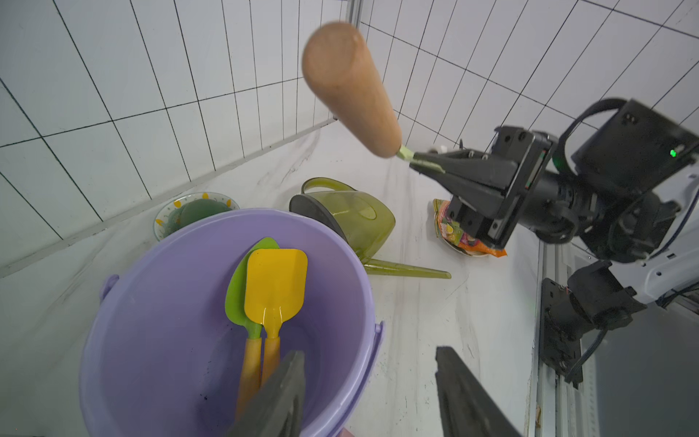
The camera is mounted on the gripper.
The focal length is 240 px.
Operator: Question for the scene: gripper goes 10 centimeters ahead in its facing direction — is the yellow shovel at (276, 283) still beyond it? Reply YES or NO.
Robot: YES.
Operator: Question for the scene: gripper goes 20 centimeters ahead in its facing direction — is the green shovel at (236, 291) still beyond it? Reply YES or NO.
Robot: NO.
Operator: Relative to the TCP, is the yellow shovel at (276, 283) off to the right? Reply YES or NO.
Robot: NO.
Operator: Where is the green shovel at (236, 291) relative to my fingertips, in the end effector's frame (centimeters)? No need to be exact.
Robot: Left by 13 centimeters, then down by 8 centimeters, then forward by 13 centimeters.
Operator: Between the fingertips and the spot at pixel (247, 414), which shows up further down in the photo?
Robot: The spot at pixel (247, 414).
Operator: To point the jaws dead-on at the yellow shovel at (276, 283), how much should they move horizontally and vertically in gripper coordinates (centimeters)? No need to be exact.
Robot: Left by 9 centimeters, then down by 8 centimeters.
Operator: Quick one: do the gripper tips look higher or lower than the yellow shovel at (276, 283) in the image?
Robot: Lower.
